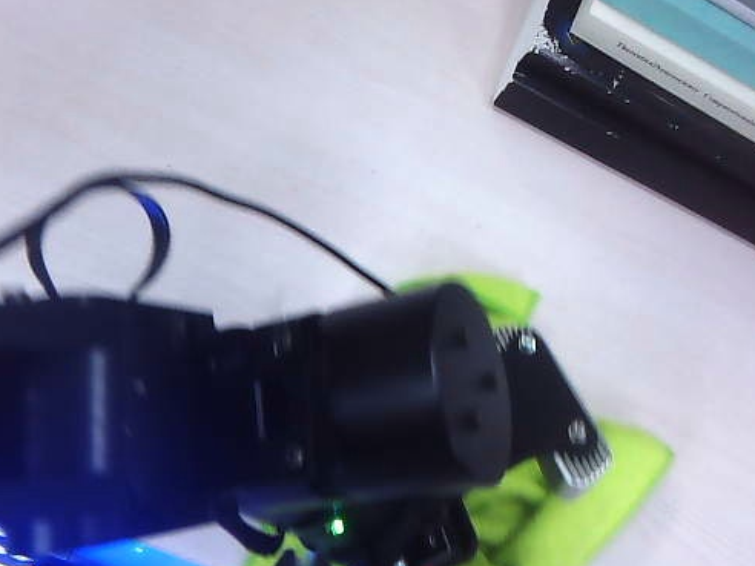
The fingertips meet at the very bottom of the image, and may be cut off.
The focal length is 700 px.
[request] teleop check: sideways distance from claw to the books at (728,46)? No need to be exact.
[reply] right: 210 mm
[request] Does the TCP fall short of the books at (728,46) after 200 mm along its heading? (yes/no)
[reply] yes
